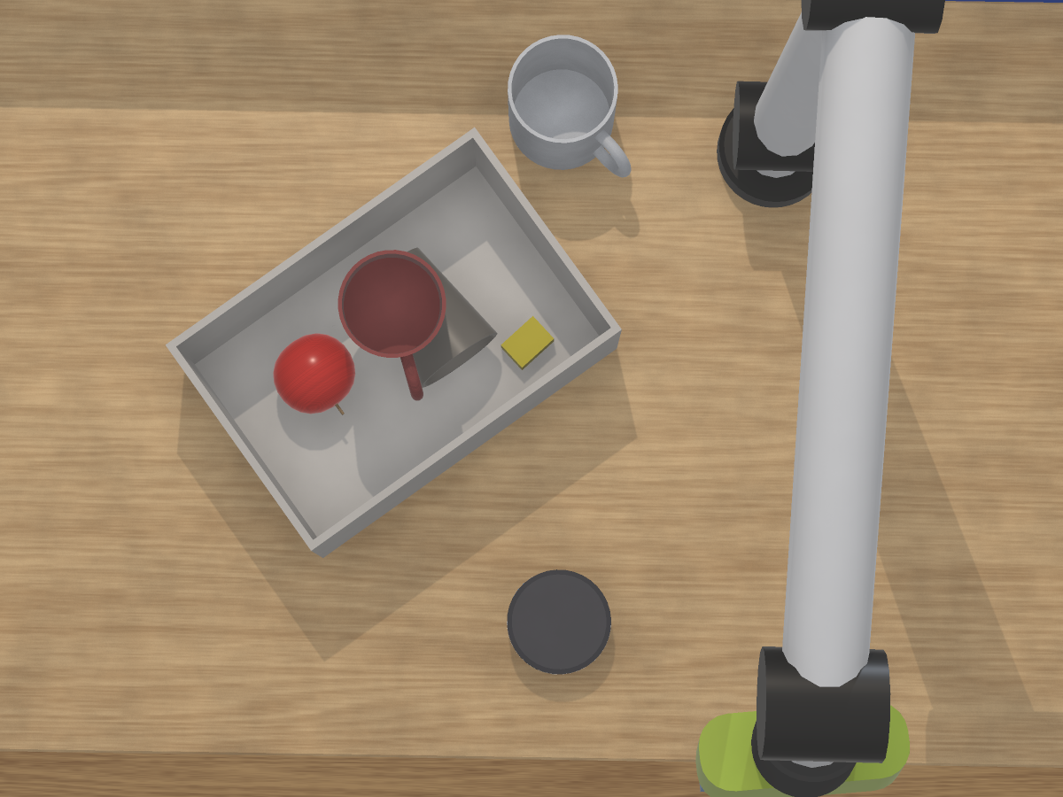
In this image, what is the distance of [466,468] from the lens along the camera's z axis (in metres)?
2.20

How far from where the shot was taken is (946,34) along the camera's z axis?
88.33 inches

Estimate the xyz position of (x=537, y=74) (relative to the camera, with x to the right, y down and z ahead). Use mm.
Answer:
(5, -272, 2233)

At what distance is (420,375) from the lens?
2.15 m

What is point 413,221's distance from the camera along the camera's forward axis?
222.3 centimetres

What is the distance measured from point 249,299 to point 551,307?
0.26 metres

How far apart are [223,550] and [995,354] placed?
26.07 inches

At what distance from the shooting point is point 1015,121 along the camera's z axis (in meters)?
2.24

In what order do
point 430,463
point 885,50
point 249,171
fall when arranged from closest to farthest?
point 885,50
point 430,463
point 249,171

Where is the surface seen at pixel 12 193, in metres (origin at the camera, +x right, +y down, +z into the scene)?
(-0.436, -0.172, 2.229)

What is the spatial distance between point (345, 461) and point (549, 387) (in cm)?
19.1

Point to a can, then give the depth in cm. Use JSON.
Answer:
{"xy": [559, 622], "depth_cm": 215.6}

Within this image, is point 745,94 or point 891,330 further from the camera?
point 745,94

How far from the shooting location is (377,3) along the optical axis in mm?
2246

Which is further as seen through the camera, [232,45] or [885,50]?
[232,45]

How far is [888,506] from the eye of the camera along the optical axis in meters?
2.20

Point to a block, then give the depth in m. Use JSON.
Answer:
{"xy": [527, 343], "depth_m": 2.194}

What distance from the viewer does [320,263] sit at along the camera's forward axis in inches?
85.43

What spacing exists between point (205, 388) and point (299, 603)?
0.705 feet
